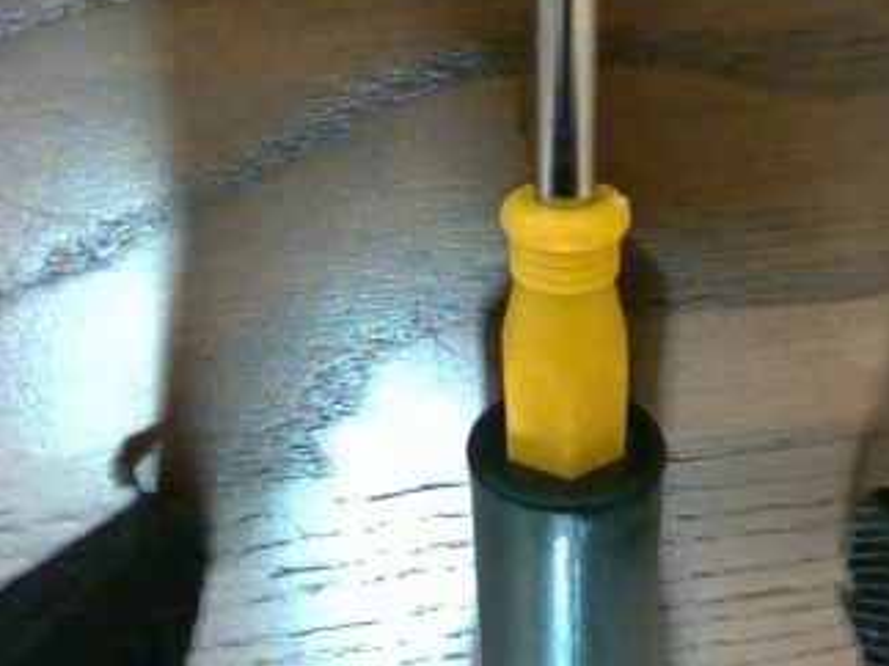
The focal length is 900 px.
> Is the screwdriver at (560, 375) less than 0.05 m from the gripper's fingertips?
Yes
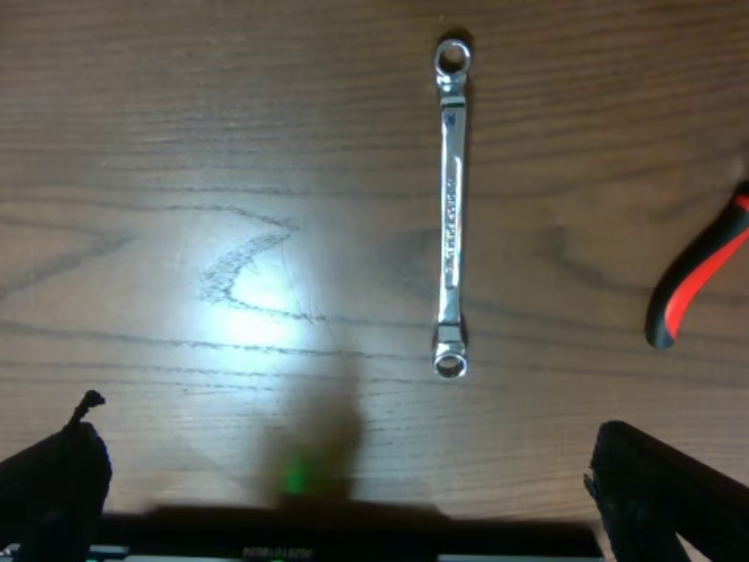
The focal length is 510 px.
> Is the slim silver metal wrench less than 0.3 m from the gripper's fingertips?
Yes
